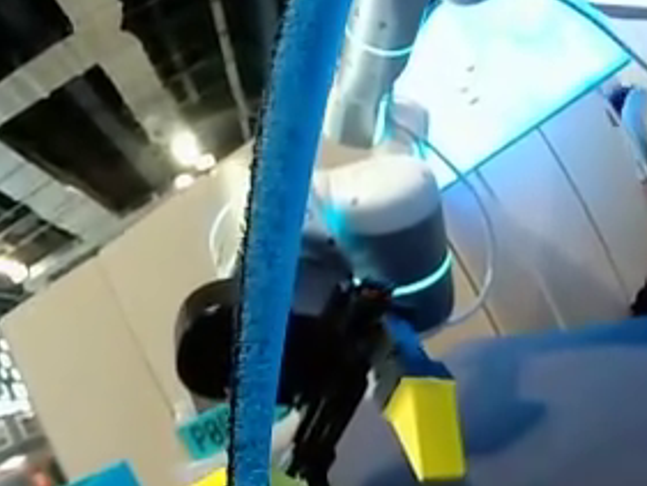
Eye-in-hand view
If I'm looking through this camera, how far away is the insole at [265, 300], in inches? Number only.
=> 2.7
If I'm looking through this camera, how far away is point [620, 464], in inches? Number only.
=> 9.8
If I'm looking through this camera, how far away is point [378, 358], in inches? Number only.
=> 8.3
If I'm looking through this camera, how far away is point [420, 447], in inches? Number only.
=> 6.4
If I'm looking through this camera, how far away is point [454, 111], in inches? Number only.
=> 74.0
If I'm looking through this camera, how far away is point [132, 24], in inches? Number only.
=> 210.4
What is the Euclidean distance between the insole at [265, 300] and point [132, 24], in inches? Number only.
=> 251.9
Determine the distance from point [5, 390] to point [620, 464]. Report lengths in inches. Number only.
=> 336.1
